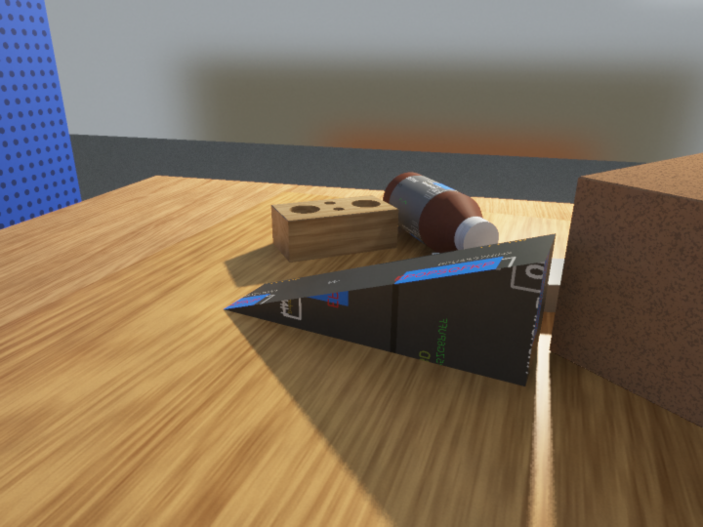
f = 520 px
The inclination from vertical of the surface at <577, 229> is 0 degrees.
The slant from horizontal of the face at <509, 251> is 20 degrees.
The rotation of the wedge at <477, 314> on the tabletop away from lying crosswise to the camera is 26 degrees.
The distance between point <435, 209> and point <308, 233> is 0.10 m.
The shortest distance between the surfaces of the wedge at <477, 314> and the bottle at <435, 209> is 0.08 m.
